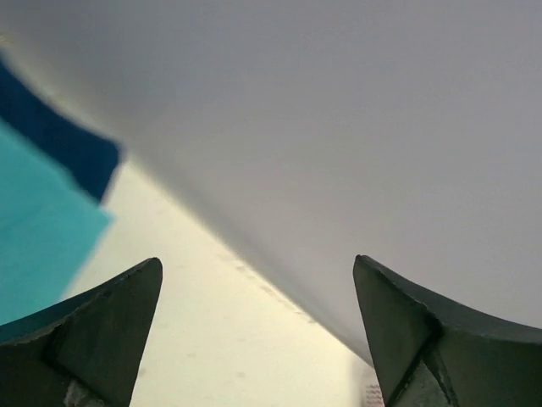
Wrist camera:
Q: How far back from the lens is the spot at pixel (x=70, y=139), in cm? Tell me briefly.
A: 30.4 centimeters or so.
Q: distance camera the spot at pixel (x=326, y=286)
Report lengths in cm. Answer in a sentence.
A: Its depth is about 60.7 centimeters.
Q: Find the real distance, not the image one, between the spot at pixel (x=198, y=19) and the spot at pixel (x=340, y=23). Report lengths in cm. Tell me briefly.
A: Straight line: 12.2 centimeters.
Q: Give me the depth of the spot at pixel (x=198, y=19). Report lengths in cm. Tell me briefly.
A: Maybe 28.5 centimeters.
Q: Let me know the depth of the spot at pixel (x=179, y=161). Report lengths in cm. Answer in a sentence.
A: The depth is 42.2 centimeters.
